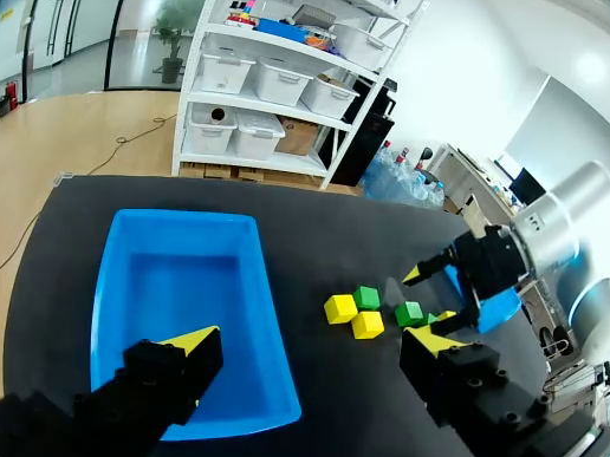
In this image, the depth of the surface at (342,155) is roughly 5.7 feet.
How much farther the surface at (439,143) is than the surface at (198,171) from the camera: 3.3 feet.
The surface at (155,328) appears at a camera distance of 0.7 feet.
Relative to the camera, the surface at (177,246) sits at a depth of 0.9 feet.
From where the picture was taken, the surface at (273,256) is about 1.2 feet away.
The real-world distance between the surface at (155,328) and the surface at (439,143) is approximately 9.9 feet.
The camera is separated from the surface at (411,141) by 7.8 feet.
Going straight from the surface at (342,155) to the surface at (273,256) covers 5.0 feet.
